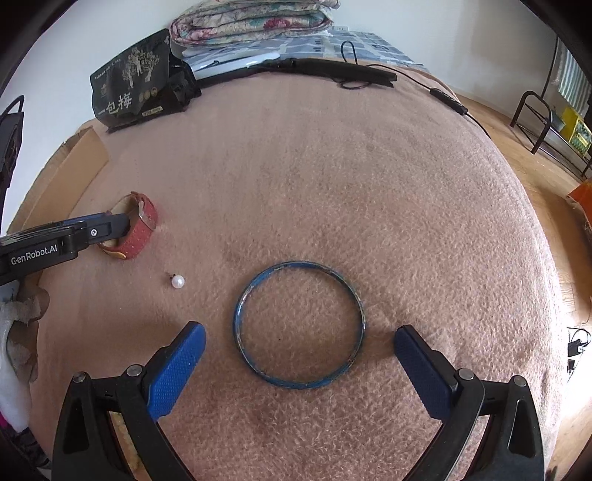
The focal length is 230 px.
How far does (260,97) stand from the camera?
248mm

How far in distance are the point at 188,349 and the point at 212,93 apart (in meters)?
0.373

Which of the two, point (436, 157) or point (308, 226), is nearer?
point (308, 226)

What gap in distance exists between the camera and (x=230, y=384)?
104 mm

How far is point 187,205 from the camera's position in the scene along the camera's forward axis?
6.33 inches

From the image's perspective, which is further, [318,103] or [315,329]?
[318,103]

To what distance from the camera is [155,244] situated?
0.147 m

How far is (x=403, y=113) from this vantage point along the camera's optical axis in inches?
8.32

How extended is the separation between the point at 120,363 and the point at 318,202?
179mm

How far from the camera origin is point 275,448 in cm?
8.7

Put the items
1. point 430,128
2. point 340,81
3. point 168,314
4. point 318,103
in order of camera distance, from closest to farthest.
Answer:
point 168,314 < point 430,128 < point 318,103 < point 340,81

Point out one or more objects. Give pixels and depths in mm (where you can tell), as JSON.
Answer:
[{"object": "watch", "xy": [143, 229], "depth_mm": 141}, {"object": "blue bangle", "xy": [300, 263]}, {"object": "loose pearl", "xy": [178, 282], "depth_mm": 128}]

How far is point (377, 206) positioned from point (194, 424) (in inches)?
7.07

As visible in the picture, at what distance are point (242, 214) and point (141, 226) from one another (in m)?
0.079

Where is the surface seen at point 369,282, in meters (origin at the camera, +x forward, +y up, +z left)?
(0.124, -0.014, -0.040)

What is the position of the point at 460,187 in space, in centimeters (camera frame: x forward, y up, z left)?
(15.4, 6.0, -14.1)

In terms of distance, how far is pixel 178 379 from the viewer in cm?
7.7

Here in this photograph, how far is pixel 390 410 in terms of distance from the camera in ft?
0.300
